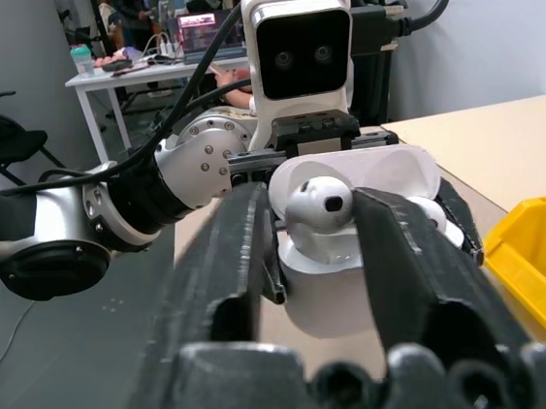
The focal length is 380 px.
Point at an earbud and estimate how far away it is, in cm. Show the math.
Position in the image: (317, 204)
Edge pixels: (319, 176), (319, 232)
Size in the image = 232 - 176 = 56 px
Real size ~ 1.5 cm
Distance from the camera = focal length * real size / size in the image = 380 * 1.5 / 56 = 10.2 cm
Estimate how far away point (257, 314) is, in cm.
6.4
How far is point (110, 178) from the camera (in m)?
0.249
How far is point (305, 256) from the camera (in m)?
0.115
